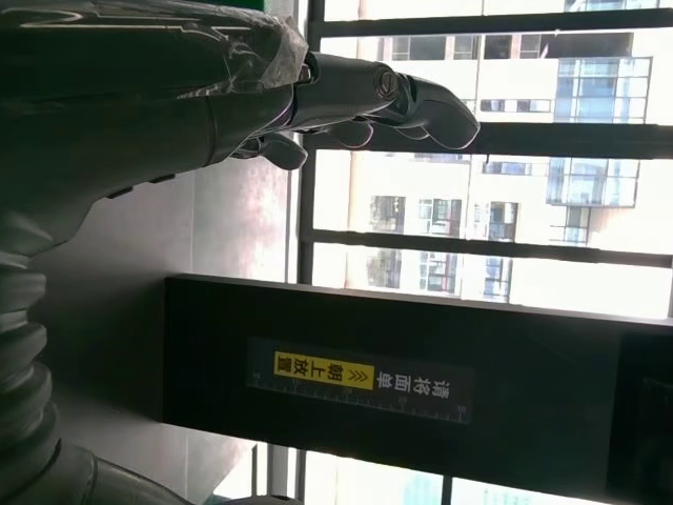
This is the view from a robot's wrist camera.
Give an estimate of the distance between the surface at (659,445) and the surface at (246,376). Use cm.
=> Roughly 33.3 cm
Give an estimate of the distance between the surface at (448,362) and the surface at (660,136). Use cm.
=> Roughly 236.6 cm
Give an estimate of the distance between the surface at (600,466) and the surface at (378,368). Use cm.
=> Roughly 18.3 cm
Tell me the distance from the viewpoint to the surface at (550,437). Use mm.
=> Roughly 341 mm
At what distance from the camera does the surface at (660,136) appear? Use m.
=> Roughly 2.106 m
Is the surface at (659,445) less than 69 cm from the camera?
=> Yes
